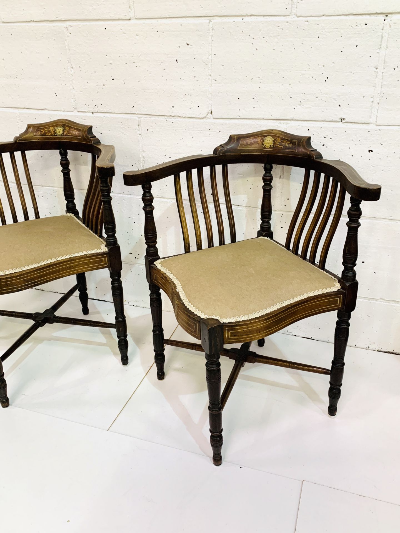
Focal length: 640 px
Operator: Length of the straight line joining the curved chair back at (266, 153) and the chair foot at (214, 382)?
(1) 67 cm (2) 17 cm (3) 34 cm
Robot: (1) 67 cm
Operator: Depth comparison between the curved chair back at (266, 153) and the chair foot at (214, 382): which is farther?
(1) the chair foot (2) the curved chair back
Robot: (2) the curved chair back
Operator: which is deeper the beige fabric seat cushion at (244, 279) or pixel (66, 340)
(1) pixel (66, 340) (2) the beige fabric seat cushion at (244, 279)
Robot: (1) pixel (66, 340)
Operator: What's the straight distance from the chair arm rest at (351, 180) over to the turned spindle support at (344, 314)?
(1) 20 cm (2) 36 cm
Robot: (2) 36 cm
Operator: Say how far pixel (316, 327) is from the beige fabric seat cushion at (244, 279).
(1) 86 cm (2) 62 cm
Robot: (2) 62 cm
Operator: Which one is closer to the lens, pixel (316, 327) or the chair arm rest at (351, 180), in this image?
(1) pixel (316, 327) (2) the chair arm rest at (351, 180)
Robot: (2) the chair arm rest at (351, 180)
